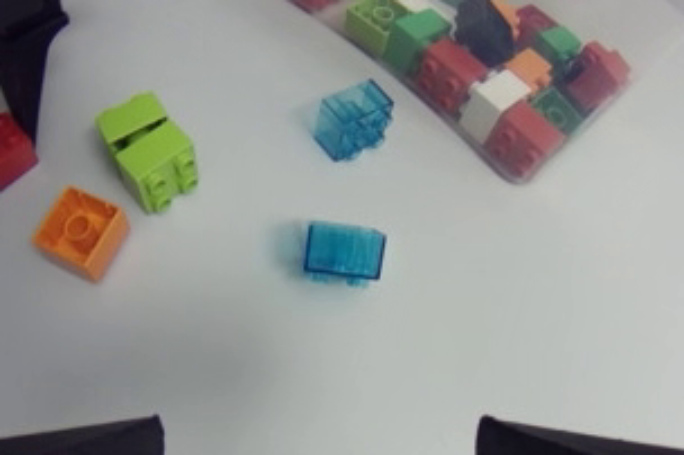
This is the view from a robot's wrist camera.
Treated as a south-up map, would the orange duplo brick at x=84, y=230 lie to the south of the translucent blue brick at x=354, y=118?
No.
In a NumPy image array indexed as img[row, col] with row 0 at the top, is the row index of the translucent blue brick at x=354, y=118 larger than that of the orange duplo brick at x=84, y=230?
No.
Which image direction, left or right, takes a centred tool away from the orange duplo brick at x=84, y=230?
Right.
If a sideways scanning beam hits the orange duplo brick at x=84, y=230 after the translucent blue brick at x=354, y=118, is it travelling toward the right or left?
Left.
